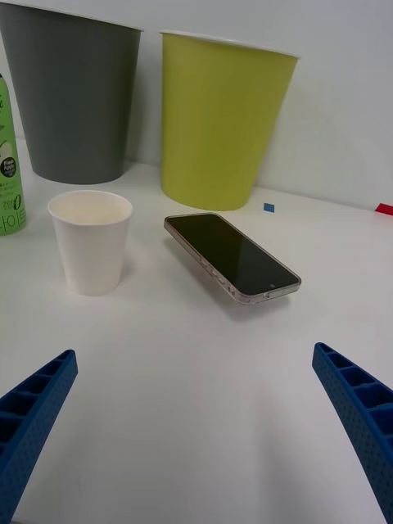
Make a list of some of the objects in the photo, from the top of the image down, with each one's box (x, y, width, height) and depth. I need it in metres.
- dark gray bin: [0, 3, 141, 181], 0.435 m
- yellow-green bin: [162, 32, 136, 178], 0.425 m
- white paper cup: [48, 190, 85, 106], 0.256 m
- smartphone: [164, 213, 137, 92], 0.322 m

